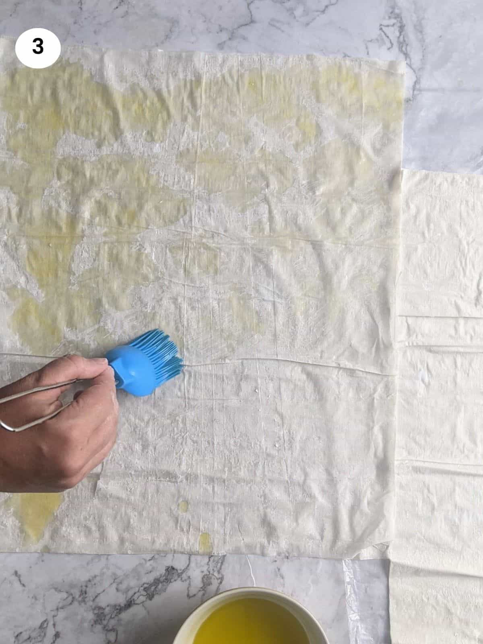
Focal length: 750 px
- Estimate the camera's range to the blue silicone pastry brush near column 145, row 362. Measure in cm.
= 69.5
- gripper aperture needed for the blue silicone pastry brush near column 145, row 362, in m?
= 0.049
